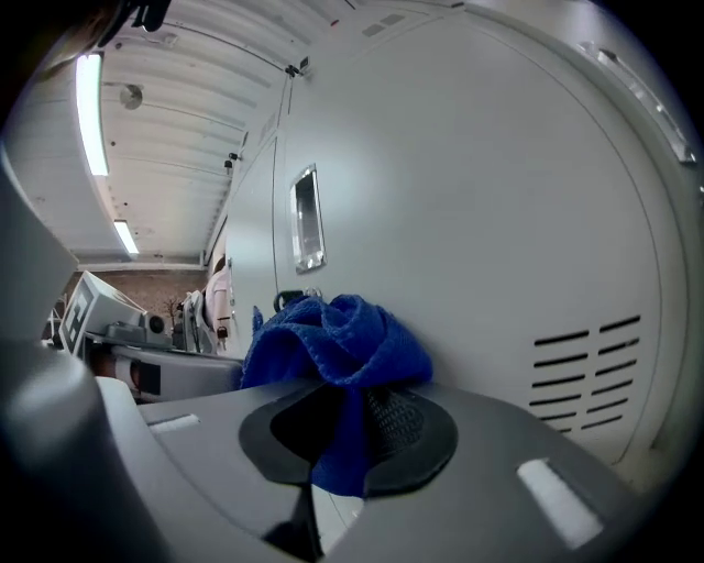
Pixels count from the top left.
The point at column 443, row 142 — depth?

The depth is 7.1 centimeters.

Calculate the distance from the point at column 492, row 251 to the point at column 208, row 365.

~16.6 centimeters

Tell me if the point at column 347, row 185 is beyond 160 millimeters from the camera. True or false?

False.

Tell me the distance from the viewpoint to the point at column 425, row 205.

It's about 8.1 centimeters away.

